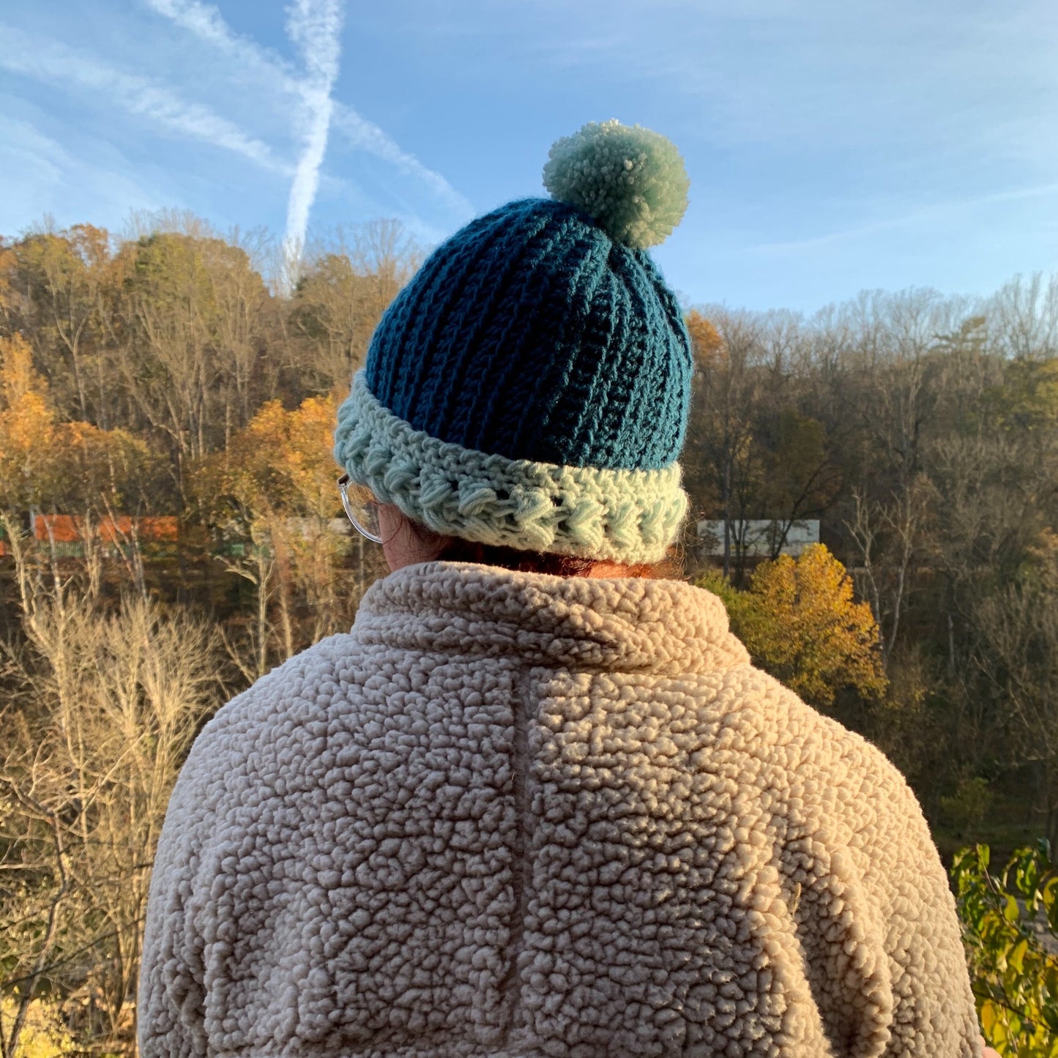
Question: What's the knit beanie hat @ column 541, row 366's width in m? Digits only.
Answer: 0.195

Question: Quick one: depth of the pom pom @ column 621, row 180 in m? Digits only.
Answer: 0.761

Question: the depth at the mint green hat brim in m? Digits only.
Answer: 0.692

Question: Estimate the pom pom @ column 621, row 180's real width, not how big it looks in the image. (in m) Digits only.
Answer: 0.098

